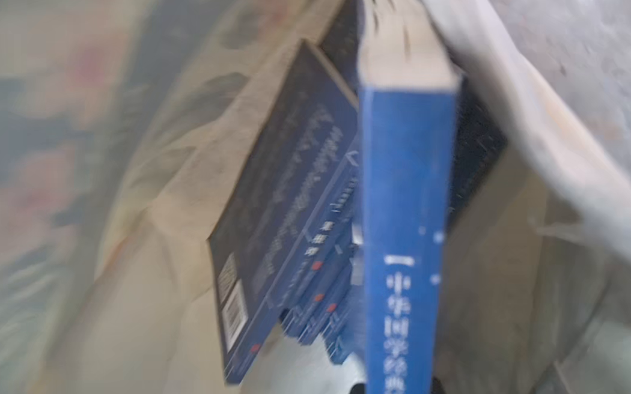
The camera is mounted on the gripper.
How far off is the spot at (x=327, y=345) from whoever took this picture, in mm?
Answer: 231 mm.
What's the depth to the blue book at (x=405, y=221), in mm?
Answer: 56 mm.
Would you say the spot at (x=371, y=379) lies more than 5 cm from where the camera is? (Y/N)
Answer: Y.
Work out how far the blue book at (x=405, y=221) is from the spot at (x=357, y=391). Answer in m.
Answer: 0.050 m.
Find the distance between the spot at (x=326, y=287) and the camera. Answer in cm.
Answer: 21.2 cm.
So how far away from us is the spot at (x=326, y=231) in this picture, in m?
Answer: 0.206 m.
